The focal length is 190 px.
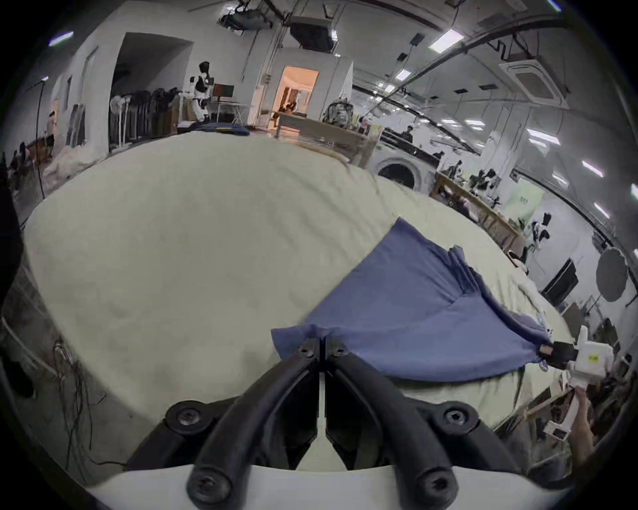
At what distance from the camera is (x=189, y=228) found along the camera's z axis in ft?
0.814

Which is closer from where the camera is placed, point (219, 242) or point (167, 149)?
point (219, 242)

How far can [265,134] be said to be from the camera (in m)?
4.294

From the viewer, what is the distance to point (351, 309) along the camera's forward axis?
0.658 ft

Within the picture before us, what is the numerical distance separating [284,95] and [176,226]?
713.5cm

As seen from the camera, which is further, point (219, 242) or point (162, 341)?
point (219, 242)

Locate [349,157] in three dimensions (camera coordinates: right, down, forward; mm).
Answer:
(301, -1001, 1743)

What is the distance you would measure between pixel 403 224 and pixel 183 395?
21.20 inches

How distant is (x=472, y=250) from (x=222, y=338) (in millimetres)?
831

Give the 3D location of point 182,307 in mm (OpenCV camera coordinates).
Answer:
(-150, 57, 169)

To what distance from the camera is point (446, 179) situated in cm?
138.5

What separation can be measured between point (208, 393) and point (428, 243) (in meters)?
0.525

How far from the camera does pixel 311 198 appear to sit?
0.433 metres

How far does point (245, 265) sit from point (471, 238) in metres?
0.943

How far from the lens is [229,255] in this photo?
23.9cm

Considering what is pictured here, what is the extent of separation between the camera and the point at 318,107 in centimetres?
479.3

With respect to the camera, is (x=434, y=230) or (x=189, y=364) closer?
(x=189, y=364)

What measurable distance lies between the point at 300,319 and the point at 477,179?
557.2cm

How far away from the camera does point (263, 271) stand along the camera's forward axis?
23.9cm

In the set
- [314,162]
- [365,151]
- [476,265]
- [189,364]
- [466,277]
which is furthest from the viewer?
[365,151]

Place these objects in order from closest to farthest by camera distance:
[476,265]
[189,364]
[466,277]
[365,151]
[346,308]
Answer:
[189,364]
[346,308]
[466,277]
[476,265]
[365,151]

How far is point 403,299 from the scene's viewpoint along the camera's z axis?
22.3 cm

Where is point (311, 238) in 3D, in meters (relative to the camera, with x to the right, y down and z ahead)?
(-0.013, -0.030, 0.319)
